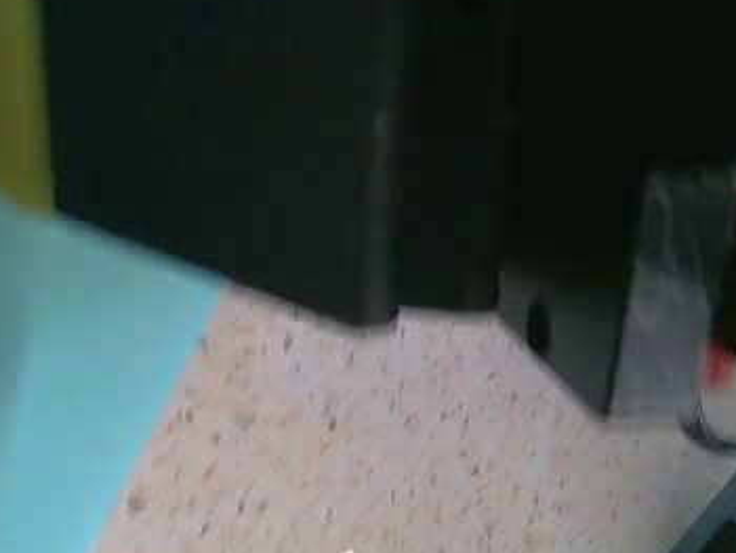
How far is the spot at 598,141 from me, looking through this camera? 7.8 centimeters or so.
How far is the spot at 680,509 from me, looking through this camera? Approximately 41.0 centimeters.
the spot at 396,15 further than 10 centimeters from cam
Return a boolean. False
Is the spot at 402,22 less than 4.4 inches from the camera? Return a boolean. True
